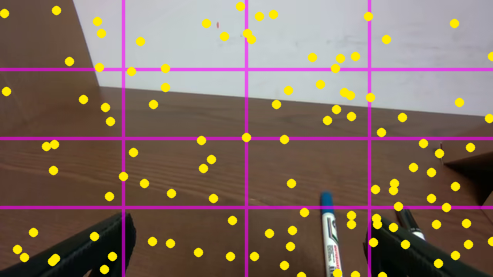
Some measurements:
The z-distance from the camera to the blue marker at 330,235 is 26.9 cm.
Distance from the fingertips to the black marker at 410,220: 28.1 cm.
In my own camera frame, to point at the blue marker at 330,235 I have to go down.
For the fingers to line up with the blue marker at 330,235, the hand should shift 8.9 cm right.
